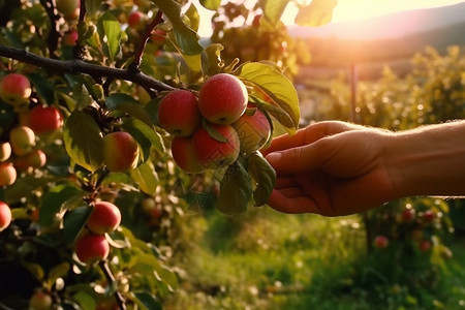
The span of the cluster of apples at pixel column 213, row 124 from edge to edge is 135 mm.
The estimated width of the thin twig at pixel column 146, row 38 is 10 mm.
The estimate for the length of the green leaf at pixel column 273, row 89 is 99 mm.
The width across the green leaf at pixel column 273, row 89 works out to 45 mm.
